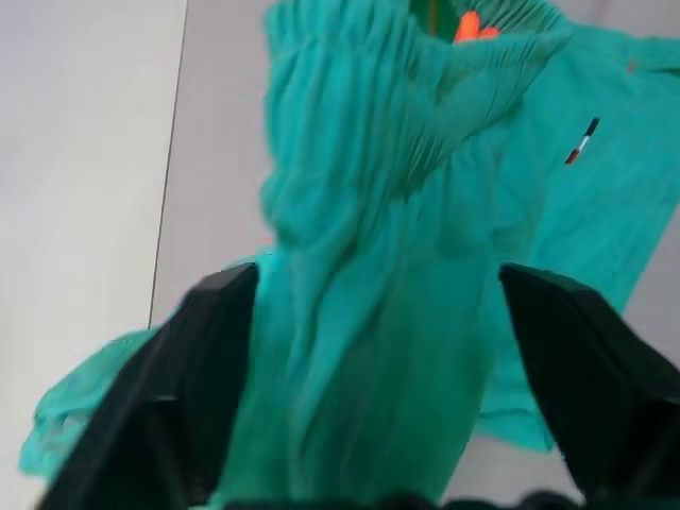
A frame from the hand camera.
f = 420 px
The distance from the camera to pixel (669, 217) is 21.3 cm.
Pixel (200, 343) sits 6.9 cm from the camera.
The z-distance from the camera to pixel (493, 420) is 18.6 cm.
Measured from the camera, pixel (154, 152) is 33.1 cm away.
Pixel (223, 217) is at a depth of 29.3 cm.
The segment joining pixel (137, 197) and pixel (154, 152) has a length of 3.9 cm.
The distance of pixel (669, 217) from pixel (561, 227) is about 5.2 cm.
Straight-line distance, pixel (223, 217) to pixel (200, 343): 23.5 cm.
